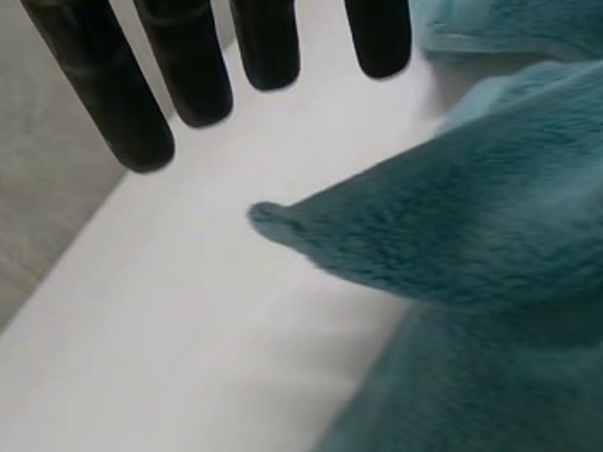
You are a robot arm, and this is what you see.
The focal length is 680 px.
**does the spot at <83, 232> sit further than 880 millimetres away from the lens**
No

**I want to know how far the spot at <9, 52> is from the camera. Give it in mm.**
590 millimetres

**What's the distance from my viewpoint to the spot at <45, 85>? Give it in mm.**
605 millimetres

